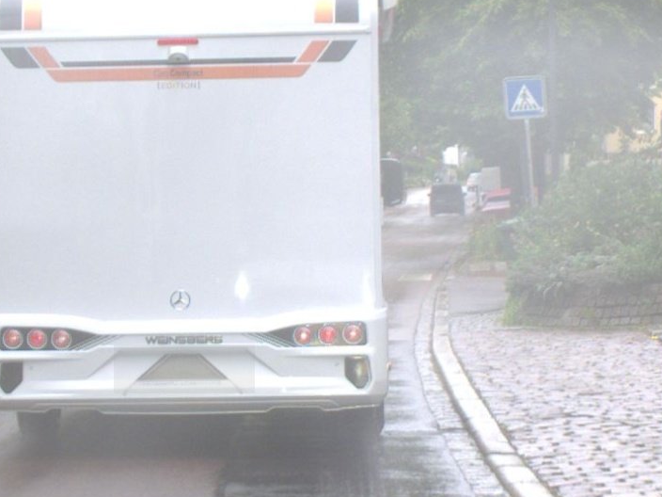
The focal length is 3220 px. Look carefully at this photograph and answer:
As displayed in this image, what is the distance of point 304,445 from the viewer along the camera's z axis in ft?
56.8

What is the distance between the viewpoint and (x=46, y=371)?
678 inches

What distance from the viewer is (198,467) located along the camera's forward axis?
1671cm

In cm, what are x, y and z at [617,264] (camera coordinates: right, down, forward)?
(281, 16, 3181)

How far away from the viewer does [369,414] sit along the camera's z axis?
56.5 ft

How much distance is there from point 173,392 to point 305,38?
2.01 metres

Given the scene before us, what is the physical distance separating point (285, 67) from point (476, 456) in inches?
90.4

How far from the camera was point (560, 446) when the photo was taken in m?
17.6

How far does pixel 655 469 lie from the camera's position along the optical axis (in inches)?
627

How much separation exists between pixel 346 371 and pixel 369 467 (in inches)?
21.1

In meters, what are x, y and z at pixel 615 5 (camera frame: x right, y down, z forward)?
(5.17, -4.38, 58.92)

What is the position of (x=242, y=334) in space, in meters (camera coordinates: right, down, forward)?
(-0.48, 0.46, 17.29)

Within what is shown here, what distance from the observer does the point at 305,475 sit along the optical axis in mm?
17162

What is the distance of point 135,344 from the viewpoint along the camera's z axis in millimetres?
17219

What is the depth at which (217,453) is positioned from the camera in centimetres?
1725

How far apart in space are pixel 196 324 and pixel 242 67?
4.55 ft

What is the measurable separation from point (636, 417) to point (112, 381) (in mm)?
3586

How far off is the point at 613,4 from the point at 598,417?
1563 inches
